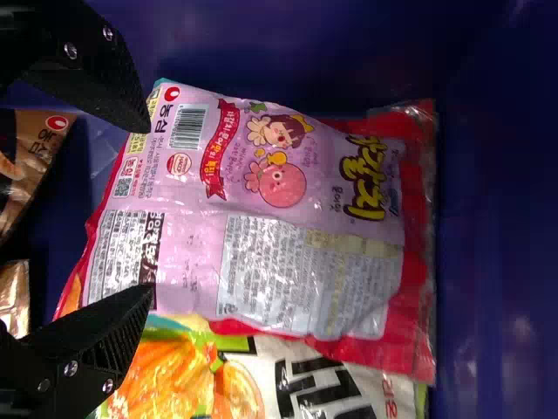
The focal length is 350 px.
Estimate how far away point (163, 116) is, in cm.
21.4
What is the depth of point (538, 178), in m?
0.146
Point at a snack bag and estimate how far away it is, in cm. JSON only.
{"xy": [279, 261], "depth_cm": 19.3}
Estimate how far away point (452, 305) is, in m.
0.205
